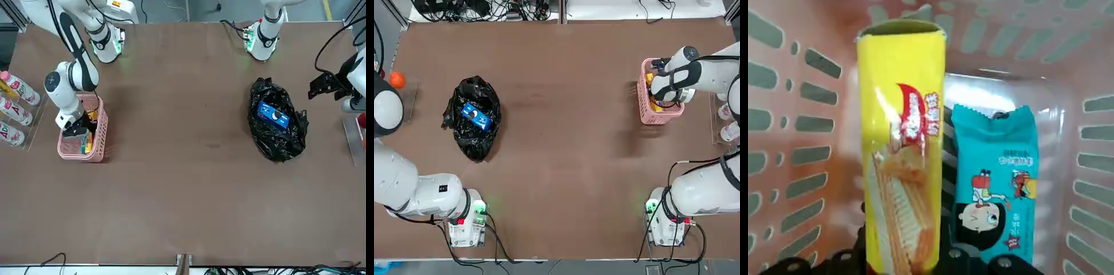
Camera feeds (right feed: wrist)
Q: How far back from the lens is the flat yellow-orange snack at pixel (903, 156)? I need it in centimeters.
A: It's roughly 9.3 centimeters from the lens.
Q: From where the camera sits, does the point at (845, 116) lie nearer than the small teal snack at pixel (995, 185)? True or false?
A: false
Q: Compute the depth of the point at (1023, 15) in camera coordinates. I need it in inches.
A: Maybe 4.9 inches.
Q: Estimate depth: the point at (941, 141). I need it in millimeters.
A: Roughly 96 millimeters from the viewpoint.
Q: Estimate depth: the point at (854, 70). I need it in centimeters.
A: The camera is 19.1 centimeters from the point at (854, 70).
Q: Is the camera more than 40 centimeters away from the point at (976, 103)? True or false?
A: false
